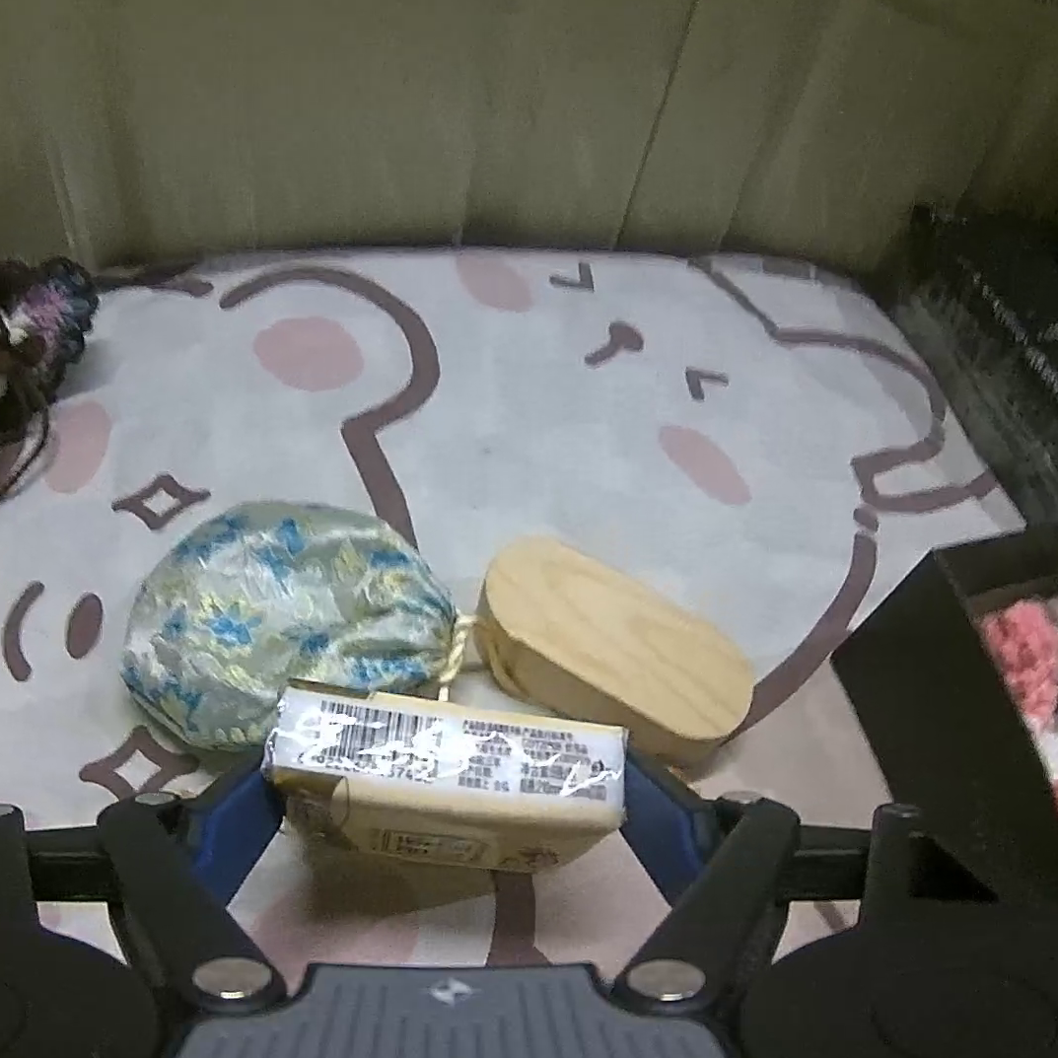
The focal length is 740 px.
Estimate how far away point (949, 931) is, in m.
0.059
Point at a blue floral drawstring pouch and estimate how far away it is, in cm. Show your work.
Pixel: (266, 596)
Edge pixels: (123, 666), (427, 567)
Size in the image = sqrt((427 - 123)^2 + (666 - 567)^2) = 320 px
Physical size: about 9.3 cm
Distance = focal length * physical size / size in the image = 740 * 9.3 / 320 = 21.5 cm
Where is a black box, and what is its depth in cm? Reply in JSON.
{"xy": [952, 742], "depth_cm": 19.8}
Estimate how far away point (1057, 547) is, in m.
0.246
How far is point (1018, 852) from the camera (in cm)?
16.9
